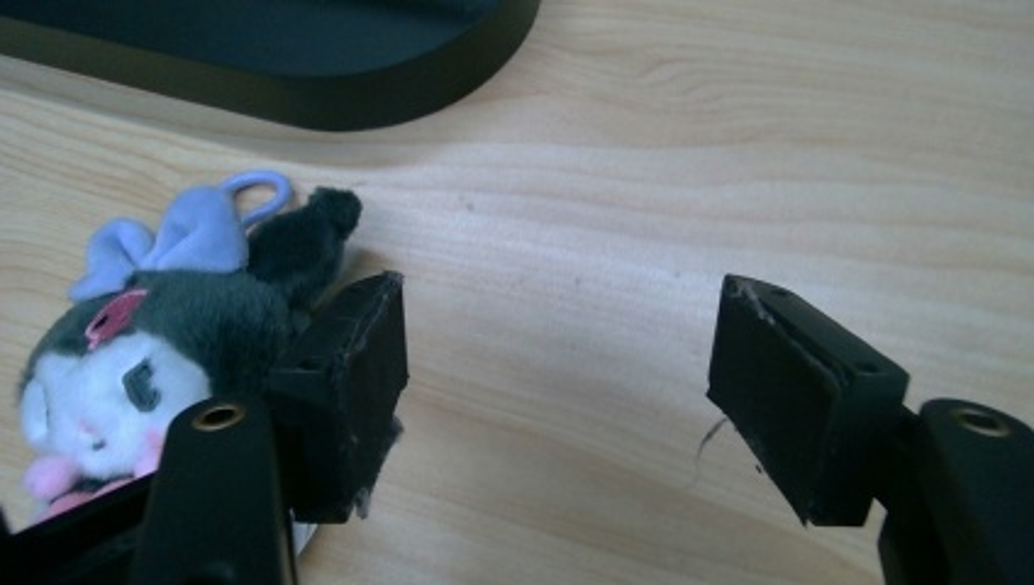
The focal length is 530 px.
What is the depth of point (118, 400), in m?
0.120
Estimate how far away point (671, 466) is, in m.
0.158
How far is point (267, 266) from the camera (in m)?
0.146
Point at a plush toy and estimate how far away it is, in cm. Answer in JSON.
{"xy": [191, 296], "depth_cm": 13.2}
